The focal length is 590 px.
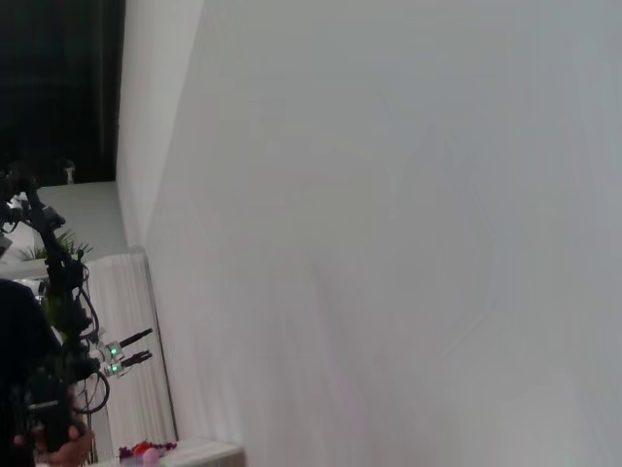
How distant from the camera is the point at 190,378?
8.102 feet

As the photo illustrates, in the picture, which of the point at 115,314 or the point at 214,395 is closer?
the point at 214,395

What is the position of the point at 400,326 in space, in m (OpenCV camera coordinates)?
(0.125, 0.137, 0.886)

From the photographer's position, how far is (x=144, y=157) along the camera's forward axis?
2947 millimetres

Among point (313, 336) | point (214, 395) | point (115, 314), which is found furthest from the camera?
point (115, 314)

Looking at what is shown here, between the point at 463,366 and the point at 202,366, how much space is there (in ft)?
5.381

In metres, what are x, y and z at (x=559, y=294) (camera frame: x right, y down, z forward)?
(0.244, 0.060, 0.600)

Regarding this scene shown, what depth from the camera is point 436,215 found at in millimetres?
772

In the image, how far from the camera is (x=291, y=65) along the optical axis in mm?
1152

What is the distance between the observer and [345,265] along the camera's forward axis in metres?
1.035

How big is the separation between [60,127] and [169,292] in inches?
98.79

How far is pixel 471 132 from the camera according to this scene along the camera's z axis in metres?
0.694

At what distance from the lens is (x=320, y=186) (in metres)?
1.092

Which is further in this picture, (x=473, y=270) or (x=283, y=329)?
(x=283, y=329)

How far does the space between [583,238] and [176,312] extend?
7.374 feet

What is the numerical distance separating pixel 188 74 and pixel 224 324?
82.5cm

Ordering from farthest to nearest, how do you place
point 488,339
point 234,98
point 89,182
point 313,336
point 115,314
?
point 89,182 > point 115,314 > point 234,98 > point 313,336 > point 488,339

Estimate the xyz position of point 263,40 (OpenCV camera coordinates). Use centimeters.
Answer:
(-11.6, -42.0, 127.3)

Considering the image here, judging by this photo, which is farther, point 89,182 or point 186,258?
point 89,182

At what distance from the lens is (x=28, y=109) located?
4.327m

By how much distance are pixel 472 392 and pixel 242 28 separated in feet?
3.327

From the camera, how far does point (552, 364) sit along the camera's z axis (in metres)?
0.617

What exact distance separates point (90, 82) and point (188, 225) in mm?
2492
